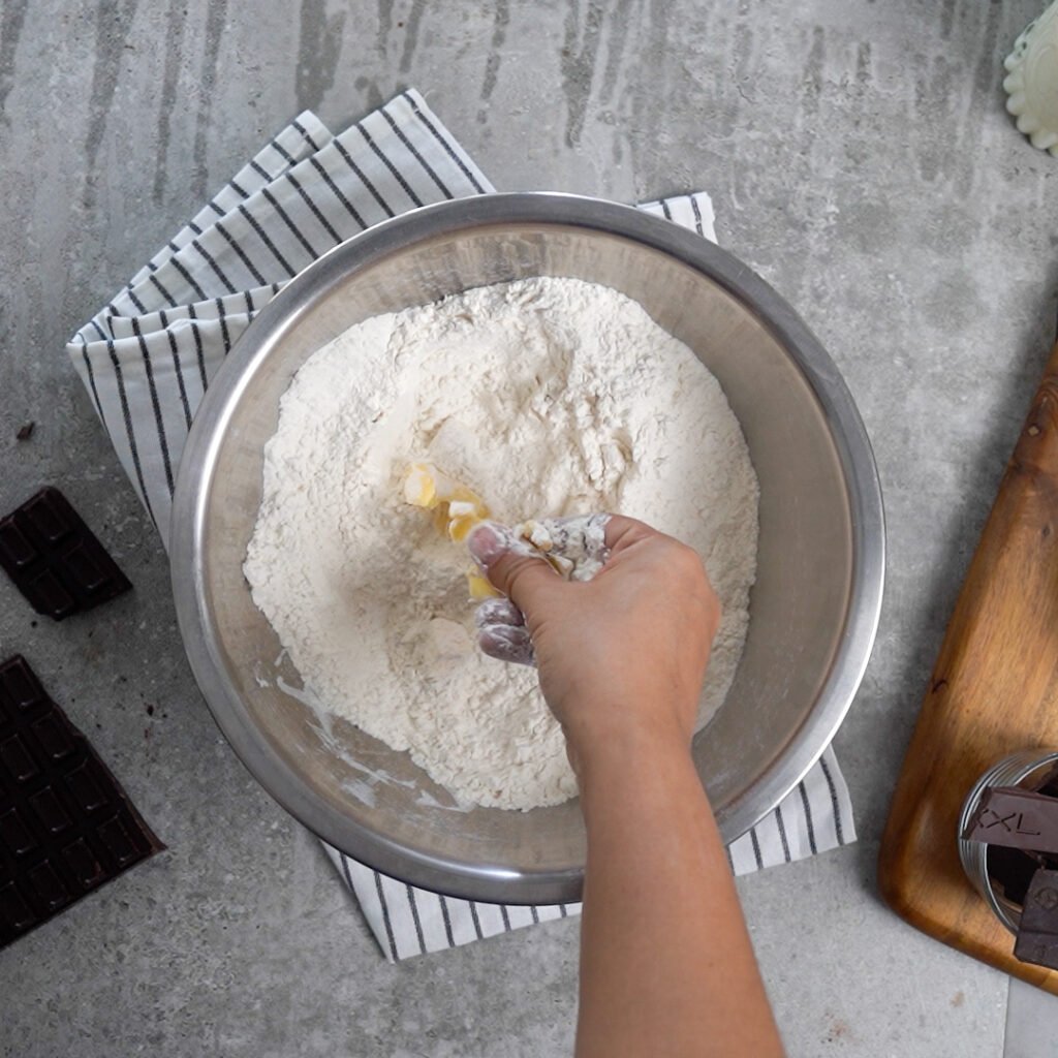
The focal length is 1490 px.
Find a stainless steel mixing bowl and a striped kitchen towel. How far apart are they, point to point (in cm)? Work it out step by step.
Stainless steel mixing bowl: pixel (785, 590), depth ≈ 68.5 cm
Striped kitchen towel: pixel (219, 307), depth ≈ 73.7 cm
Gap across the image ≈ 30.4 cm
Depth gap = 73.7 - 68.5 = 5.2 cm
Total distance = √(gap across the image² + depth gap²) = √(30.4² + 5.2²) = 30.8 cm
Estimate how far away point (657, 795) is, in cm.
51.1
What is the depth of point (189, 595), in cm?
63.9
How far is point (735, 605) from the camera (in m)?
0.695
